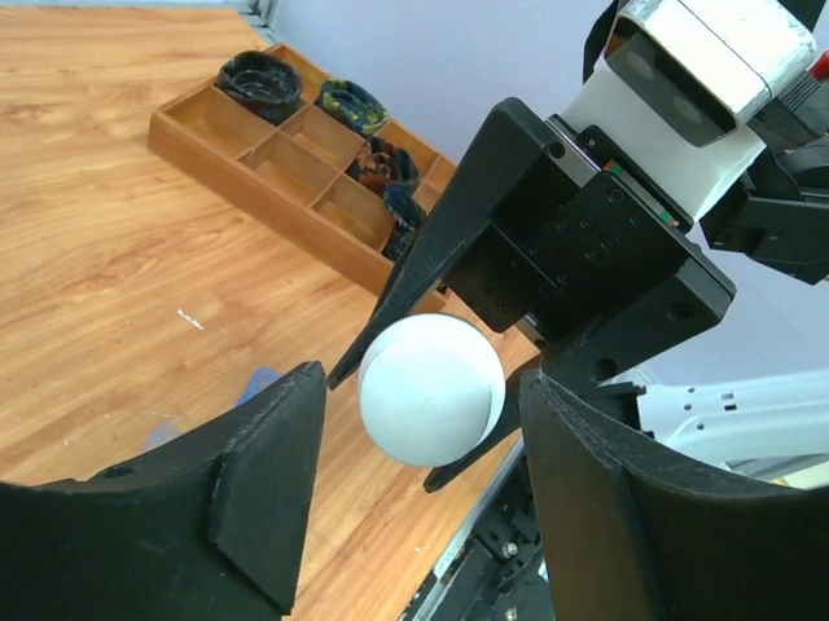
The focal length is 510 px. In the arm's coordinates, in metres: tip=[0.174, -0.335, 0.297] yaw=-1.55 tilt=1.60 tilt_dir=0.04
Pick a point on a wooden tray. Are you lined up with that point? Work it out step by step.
Wooden tray: pixel (338, 233)
Spot straight below the gripper: (419, 377)
Error right in the image ≈ 0.018 m (measured parallel to the ground, though from here the point appears left of the landing spot)
Error up in the image ≈ 0.320 m
Image right, in the arm's axes = (cos(yaw), sin(yaw)) = (cos(-1.55), sin(-1.55)) = (0.021, -1.000)
Image up, in the arm's axes = (-sin(yaw), cos(yaw)) = (1.000, 0.021)
Move = error right × image right + error up × image up = 0.018 × (0.021, -1.000) + 0.320 × (1.000, 0.021) = (0.320, -0.011) m
Target = tip + move = (0.174, -0.335) + (0.320, -0.011) = (0.494, -0.346) m
Length of the move = √(0.320² + (-0.011)²) = 0.320 m
Lined up (within 0.02 m)? 0.320 ≥ 0.02, so no
